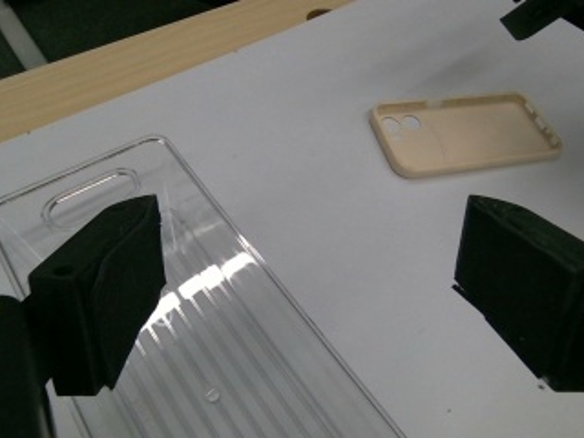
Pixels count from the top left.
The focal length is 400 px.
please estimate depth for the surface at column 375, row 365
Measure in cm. 24.7
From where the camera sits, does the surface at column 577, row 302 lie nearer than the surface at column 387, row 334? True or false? true
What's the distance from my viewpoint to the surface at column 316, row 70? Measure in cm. 38.8
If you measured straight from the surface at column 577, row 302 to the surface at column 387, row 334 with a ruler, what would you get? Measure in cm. 19.8
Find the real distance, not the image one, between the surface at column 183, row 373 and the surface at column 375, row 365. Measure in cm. 11.6
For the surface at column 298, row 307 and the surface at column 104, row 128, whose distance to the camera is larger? surface at column 104, row 128
